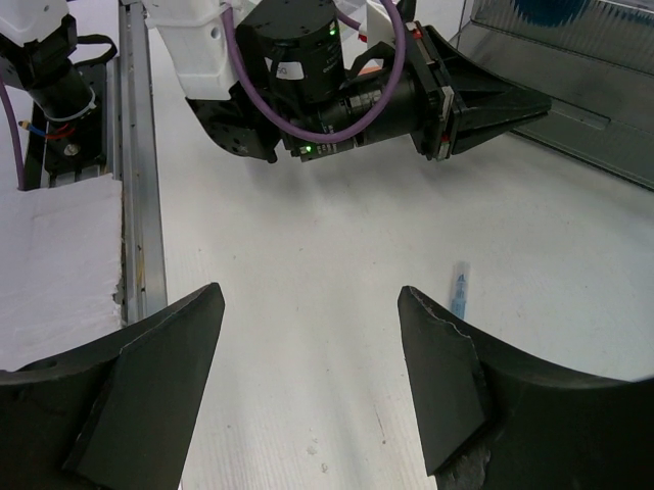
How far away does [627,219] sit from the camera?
37.7 centimetres

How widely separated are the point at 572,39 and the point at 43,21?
49.4cm

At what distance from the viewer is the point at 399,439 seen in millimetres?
300

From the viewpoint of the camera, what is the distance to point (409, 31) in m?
0.31

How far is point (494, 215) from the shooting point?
1.286 ft

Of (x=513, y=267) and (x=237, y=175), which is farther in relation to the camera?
(x=237, y=175)

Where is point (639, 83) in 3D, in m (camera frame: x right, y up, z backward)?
(0.258, 0.139, -0.328)

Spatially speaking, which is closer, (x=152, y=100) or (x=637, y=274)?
(x=637, y=274)

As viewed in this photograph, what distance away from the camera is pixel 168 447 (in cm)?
10.0

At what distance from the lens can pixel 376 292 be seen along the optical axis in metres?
0.36

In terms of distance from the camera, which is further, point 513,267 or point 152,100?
point 152,100

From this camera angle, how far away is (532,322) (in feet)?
1.10

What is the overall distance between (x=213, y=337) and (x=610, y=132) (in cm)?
40.9

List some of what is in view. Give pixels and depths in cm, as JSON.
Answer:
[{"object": "pen", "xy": [460, 289], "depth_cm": 35.4}, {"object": "metal rail", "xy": [139, 153], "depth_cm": 49.2}]

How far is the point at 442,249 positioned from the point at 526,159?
0.485 feet

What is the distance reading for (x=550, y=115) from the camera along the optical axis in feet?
1.30

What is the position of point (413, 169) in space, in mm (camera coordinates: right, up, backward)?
(92, 87, -429)

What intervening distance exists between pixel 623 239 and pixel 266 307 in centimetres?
33.7
